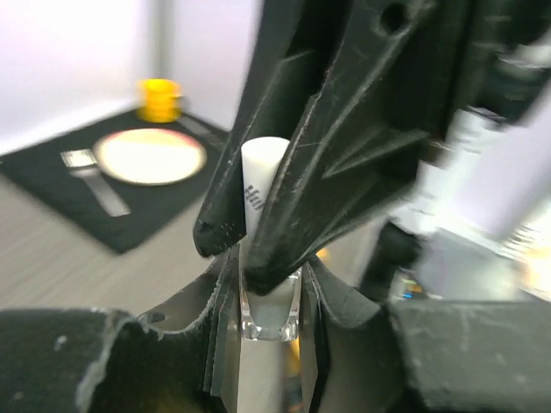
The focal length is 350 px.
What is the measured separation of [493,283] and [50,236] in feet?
2.772

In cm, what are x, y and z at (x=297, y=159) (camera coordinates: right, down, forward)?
(0.6, -1.2, 9.1)

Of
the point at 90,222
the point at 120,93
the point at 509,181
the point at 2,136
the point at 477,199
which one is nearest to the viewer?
the point at 90,222

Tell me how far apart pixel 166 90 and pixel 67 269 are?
50.5 centimetres

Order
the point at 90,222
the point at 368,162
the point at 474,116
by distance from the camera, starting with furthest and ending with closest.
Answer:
the point at 90,222
the point at 474,116
the point at 368,162

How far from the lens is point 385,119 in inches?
4.47

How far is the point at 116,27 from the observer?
2.691 ft

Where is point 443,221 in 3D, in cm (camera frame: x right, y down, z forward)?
(40.8, 3.7, 82.9)

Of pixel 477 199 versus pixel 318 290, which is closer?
pixel 318 290

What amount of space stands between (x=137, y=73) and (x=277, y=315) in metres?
1.002

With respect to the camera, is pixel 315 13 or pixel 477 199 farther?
pixel 477 199

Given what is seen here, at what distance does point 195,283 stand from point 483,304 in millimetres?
80

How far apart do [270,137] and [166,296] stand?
482 mm

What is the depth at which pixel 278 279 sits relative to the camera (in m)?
0.094

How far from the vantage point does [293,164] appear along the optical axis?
0.091 metres

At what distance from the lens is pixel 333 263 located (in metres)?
0.654

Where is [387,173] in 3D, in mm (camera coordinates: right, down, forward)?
(41, -12, 125)

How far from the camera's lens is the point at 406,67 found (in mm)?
105

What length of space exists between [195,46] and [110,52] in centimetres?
20.9

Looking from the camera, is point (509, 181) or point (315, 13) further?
point (509, 181)

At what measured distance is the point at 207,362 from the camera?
0.065m

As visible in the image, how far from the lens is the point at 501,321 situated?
33mm

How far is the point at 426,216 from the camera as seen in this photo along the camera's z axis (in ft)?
1.685
